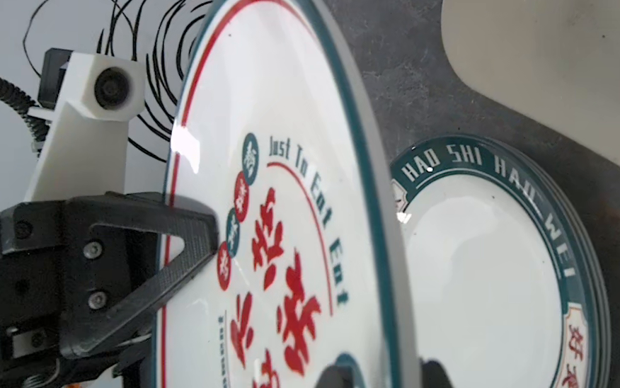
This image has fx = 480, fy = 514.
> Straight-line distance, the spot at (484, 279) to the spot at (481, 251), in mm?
16 mm.
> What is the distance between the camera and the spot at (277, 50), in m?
0.144 m.
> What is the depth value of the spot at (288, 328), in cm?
15.7 cm.
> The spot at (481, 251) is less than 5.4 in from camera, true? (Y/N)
N.
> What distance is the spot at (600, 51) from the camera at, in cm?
24.5 cm.
